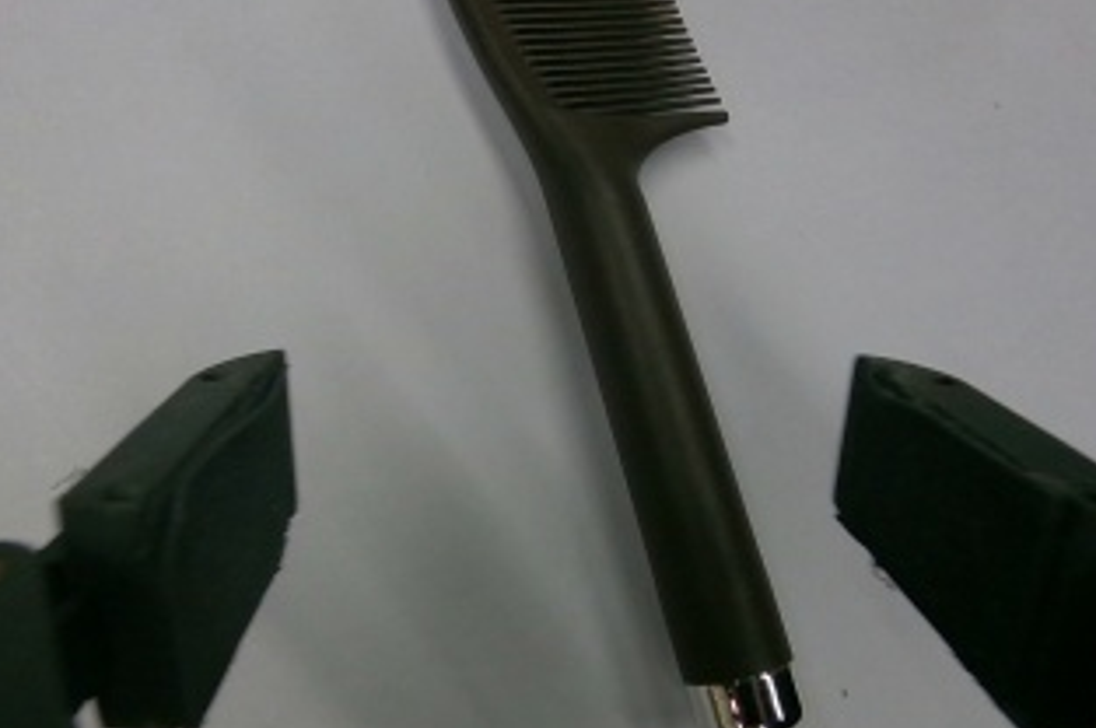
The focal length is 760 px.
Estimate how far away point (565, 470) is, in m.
0.145
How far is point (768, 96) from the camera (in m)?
0.173
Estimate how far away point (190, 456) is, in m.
0.068
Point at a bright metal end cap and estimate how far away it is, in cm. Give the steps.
Location: (754, 712)
Endpoints: (707, 718), (796, 698)
Span in pixels = √((796 − 707)² + (718 − 698)²) = 91 px
Physical span ≈ 1.5 cm
Depth = focal length × physical span ÷ span in pixels = 760 × 1.5 ÷ 91 = 12.5 cm
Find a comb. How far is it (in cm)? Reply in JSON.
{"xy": [562, 1], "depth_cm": 16.2}
